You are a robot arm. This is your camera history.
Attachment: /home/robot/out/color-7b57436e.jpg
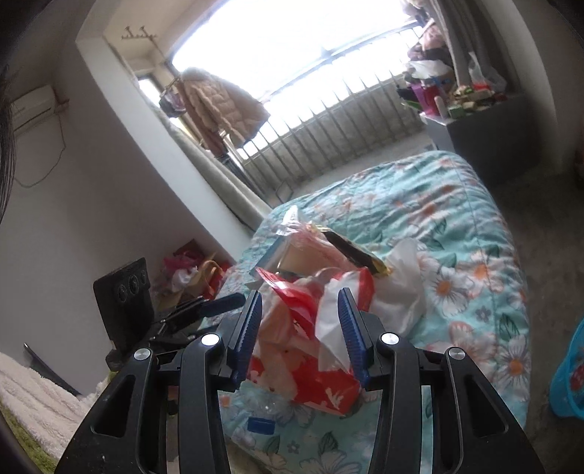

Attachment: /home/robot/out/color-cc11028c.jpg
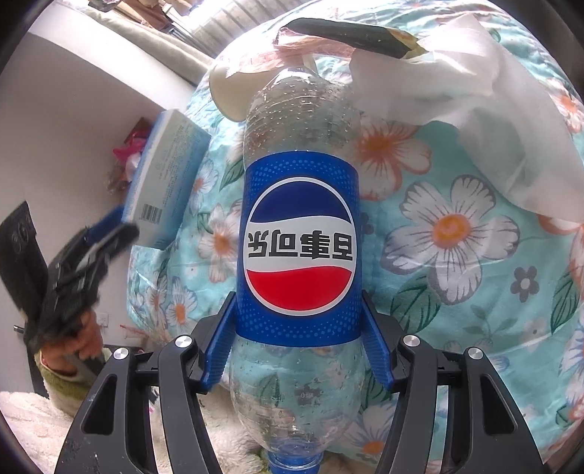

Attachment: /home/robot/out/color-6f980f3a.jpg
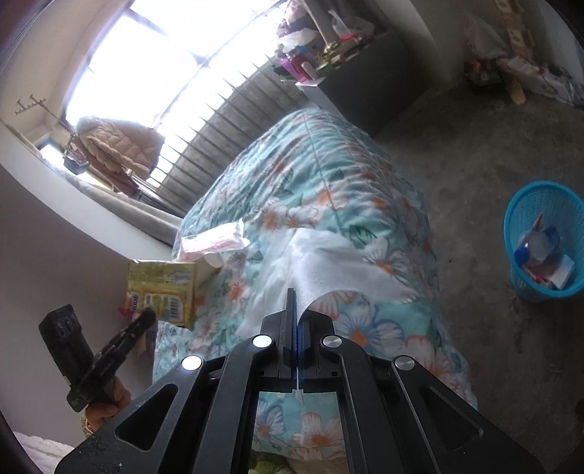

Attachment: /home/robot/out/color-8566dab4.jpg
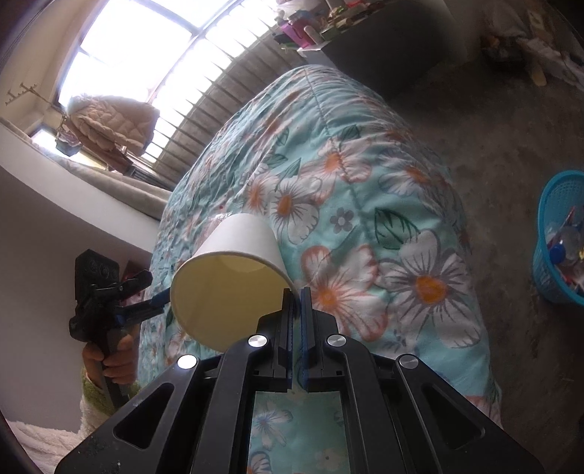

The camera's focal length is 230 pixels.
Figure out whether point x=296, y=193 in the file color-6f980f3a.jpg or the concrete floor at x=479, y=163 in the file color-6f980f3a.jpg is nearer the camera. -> point x=296, y=193 in the file color-6f980f3a.jpg
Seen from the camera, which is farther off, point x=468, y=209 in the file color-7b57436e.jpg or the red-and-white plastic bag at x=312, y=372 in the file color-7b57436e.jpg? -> point x=468, y=209 in the file color-7b57436e.jpg
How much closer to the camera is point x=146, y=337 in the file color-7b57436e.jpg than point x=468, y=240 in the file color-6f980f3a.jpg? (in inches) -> 13.4
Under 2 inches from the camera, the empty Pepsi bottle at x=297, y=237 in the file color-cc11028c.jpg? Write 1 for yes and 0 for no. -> 0
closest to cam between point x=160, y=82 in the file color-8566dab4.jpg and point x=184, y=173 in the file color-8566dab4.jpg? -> point x=160, y=82 in the file color-8566dab4.jpg
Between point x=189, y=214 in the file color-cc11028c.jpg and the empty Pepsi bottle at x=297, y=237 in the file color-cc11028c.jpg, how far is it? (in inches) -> 8.0
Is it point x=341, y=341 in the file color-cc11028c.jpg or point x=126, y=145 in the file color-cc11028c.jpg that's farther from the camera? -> point x=126, y=145 in the file color-cc11028c.jpg
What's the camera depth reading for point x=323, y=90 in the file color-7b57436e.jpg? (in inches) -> 73.9
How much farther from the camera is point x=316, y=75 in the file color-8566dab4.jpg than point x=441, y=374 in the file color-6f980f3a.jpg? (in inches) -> 6.3
